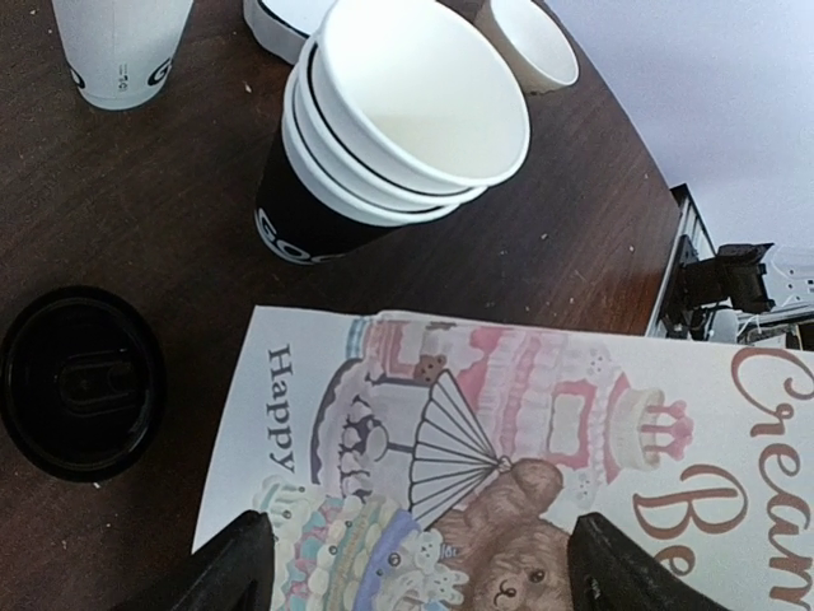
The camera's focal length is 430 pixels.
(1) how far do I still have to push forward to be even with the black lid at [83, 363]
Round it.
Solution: 0.07 meters
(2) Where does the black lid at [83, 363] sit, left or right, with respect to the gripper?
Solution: left
